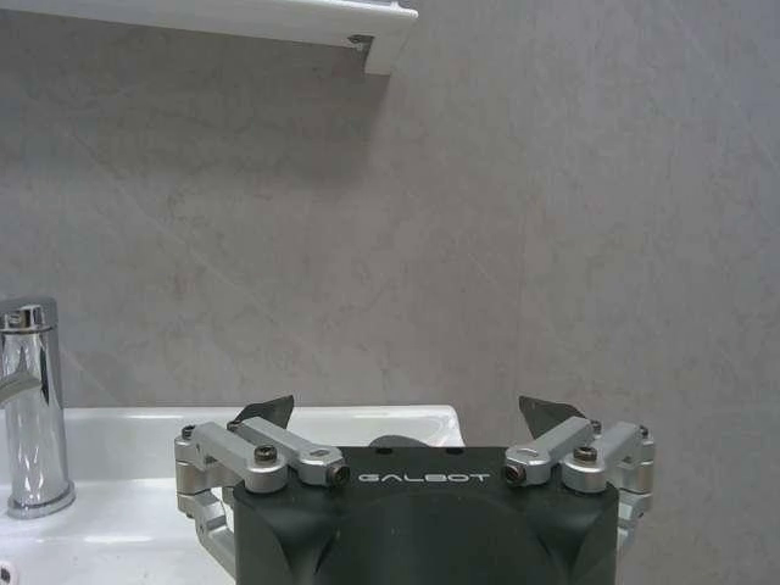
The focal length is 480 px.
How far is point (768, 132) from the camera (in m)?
0.594
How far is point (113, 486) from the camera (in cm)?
46.5
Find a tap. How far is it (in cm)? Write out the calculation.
Position in the image: (31, 386)
Opposite edges: (27, 297), (42, 516)
Size in the image = √((42 − 27)² + (516 − 297)²) = 220 px
Physical size ≈ 19.5 cm
Depth = focal length × physical size ÷ size in the image = 480 × 19.5 ÷ 220 = 42.5 cm
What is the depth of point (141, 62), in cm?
47.0
